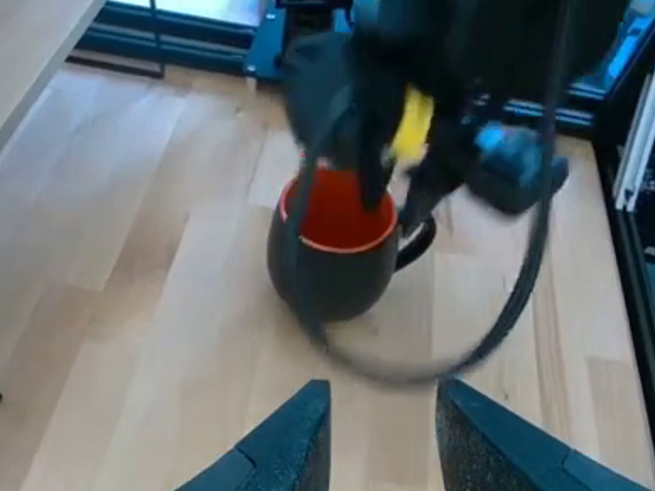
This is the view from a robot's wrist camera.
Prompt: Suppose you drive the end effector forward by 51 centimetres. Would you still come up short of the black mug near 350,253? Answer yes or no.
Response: No

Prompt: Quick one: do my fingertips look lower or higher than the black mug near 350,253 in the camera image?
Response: Lower

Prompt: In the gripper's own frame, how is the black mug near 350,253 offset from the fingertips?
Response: 0.2 centimetres right, then 3.8 centimetres down, then 26.0 centimetres forward

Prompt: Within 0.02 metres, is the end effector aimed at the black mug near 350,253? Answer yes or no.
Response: No

